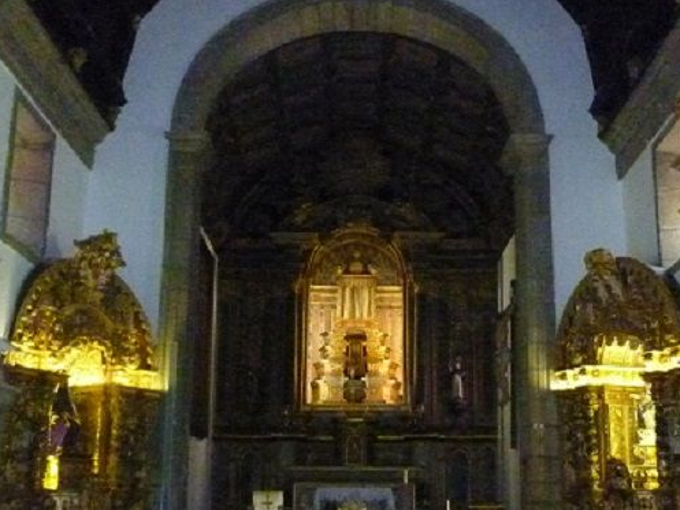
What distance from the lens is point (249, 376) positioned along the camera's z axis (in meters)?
18.2

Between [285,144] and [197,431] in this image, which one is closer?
[197,431]

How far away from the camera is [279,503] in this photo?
602 inches

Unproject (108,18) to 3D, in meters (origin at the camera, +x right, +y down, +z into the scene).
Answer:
(-2.89, -2.95, 11.48)

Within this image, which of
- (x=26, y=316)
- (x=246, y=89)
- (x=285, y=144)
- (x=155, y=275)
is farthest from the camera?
(x=285, y=144)

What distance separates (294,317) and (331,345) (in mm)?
954

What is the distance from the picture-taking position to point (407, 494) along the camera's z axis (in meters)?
14.3

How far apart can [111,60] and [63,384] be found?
450cm

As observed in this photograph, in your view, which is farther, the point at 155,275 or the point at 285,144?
the point at 285,144

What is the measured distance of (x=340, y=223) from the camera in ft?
63.2

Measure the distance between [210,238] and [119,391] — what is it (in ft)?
26.2

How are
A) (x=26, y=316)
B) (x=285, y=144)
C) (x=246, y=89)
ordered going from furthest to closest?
1. (x=285, y=144)
2. (x=246, y=89)
3. (x=26, y=316)

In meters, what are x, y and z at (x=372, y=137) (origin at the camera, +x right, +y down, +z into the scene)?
(0.68, -2.41, 18.59)

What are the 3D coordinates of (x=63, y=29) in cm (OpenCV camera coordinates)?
(-310, -252, 1028)

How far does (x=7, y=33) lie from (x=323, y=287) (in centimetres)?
1061

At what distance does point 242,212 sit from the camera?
1928 cm

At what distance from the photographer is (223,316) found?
18606 millimetres

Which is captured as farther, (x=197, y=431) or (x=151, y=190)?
(x=197, y=431)

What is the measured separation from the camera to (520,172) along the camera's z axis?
485 inches

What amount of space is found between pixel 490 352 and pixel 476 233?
104 inches

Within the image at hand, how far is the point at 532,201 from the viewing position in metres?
12.0

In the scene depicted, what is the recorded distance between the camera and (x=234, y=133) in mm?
16279

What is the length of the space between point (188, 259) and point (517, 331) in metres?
4.56
